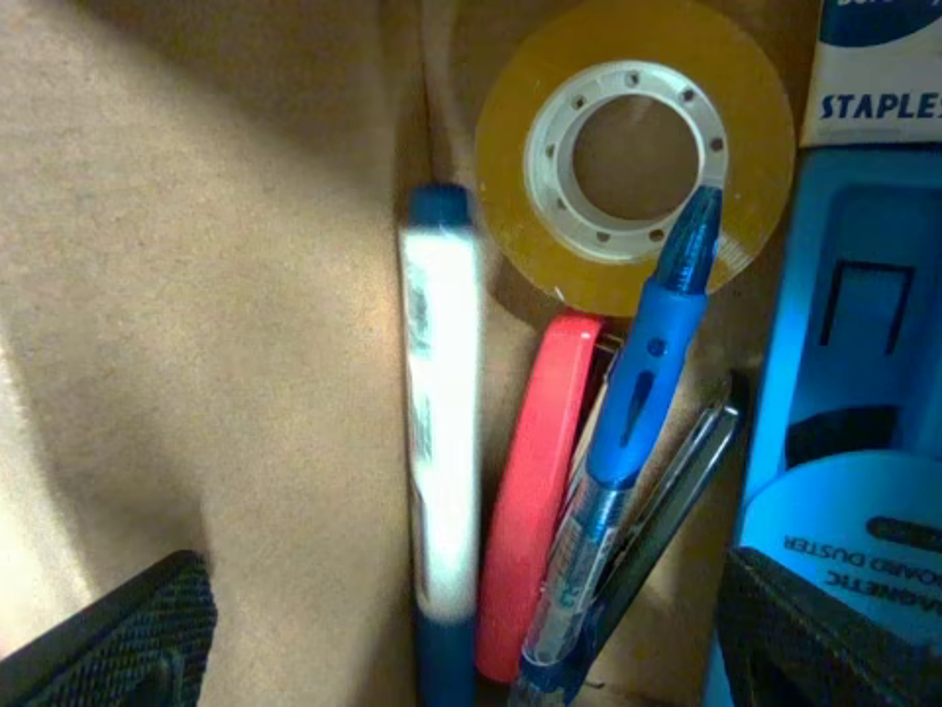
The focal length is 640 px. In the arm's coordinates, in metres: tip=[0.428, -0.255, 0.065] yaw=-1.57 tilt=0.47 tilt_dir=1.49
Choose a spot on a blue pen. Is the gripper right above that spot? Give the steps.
Blue pen: at (674, 293)
Spot straight below the gripper: (573, 433)
Offset right in the picture ≈ 0.018 m
Offset up in the picture ≈ 0.036 m
Picture right, in the arm's axes = (cos(yaw), sin(yaw)) = (cos(-1.57), sin(-1.57)) = (0.001, -1.000)
Picture up, in the arm's axes = (-sin(yaw), cos(yaw)) = (1.000, 0.001)
Move = offset right * picture right + offset up * picture up = 0.018 * (0.001, -1.000) + 0.036 * (1.000, 0.001) = (0.036, -0.018) m
Goal = tip + move = (0.428, -0.255) + (0.036, -0.018) = (0.464, -0.273) m
Length of the move = sqrt(0.036^2 + (-0.018)^2) = 0.040 m
Lined up (within 0.02 m)? 0.040 >= 0.02, so no
